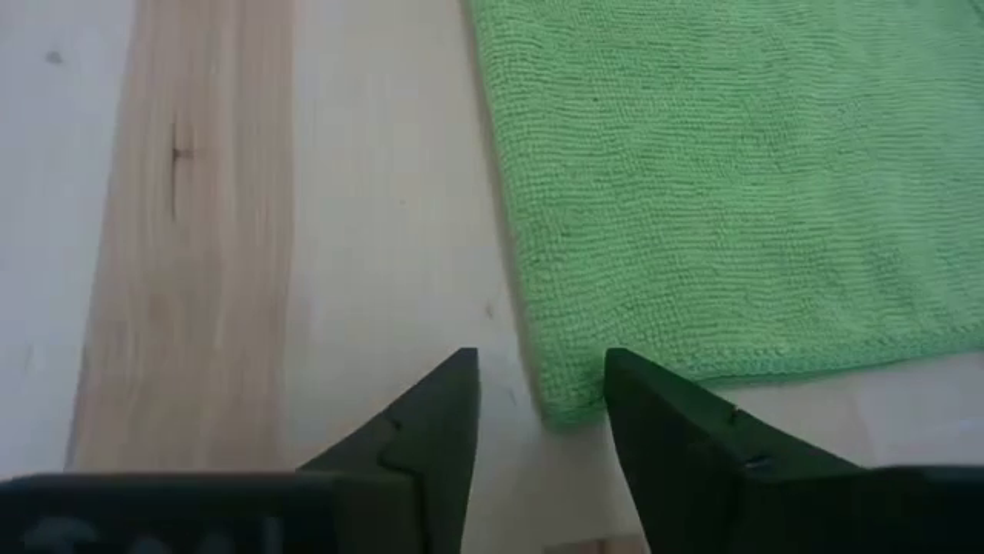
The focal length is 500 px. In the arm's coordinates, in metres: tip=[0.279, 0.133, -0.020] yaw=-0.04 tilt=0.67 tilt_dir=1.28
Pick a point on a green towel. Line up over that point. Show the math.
Green towel: at (740, 137)
Going straight down, the gripper lands at: (542, 364)
Gap right in the image ≈ 0.059 m
Gap up in the image ≈ 0.063 m
Image right, in the arm's axes = (cos(yaw), sin(yaw)) = (cos(-0.04), sin(-0.04)) = (0.999, -0.040)
Image up, in the arm's axes = (-sin(yaw), cos(yaw)) = (0.040, 0.999)
Move = gap right × image right + gap up × image up = 0.059 × (0.999, -0.040) + 0.063 × (0.040, 0.999) = (0.061, 0.061) m
Goal = tip + move = (0.279, 0.133) + (0.061, 0.061) = (0.340, 0.194) m
Length of the move = √(0.061² + 0.061²) = 0.086 m
Lined up to begin with (within 0.02 m)? 0.086 ≥ 0.02, so no
